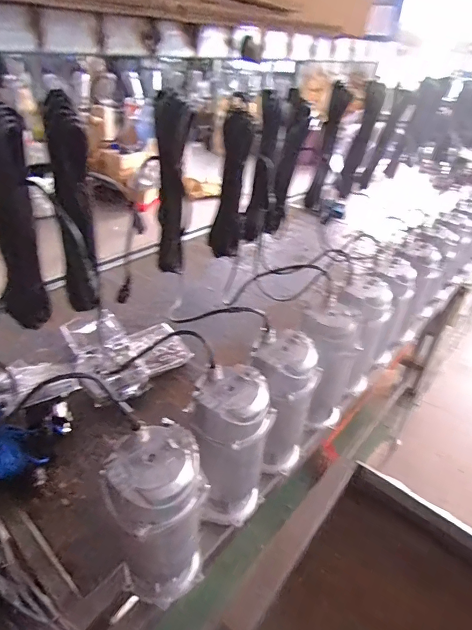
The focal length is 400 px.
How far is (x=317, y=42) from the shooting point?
39.65 inches

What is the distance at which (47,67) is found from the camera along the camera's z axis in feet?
1.95

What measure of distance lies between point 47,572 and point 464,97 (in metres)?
2.36

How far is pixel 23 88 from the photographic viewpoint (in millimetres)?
579

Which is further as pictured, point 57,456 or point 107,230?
point 57,456

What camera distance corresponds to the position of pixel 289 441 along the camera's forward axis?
2.686ft

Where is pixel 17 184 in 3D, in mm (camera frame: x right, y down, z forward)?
(-303, -182, 559)

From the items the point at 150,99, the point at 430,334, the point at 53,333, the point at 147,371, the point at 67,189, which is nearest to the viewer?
the point at 67,189

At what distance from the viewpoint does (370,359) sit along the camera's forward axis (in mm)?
1049

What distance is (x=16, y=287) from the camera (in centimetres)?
67.4

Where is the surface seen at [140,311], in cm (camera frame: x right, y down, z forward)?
(-32.4, -1.2, 136.6)

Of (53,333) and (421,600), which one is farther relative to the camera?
(53,333)

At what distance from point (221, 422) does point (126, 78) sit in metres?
0.60

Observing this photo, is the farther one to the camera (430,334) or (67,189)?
(430,334)

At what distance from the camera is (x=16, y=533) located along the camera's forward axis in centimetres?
72.0

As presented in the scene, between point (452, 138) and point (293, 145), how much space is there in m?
1.62

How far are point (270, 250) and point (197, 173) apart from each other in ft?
3.33

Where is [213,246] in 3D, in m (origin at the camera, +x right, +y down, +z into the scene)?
(-0.057, -0.173, 1.006)

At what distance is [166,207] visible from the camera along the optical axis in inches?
32.06

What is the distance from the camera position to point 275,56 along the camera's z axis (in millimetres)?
920

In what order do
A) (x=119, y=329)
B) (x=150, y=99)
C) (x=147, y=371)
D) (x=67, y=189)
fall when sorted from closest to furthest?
(x=67, y=189) < (x=150, y=99) < (x=147, y=371) < (x=119, y=329)

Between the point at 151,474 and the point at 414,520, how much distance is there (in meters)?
0.70

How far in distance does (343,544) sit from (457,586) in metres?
0.24
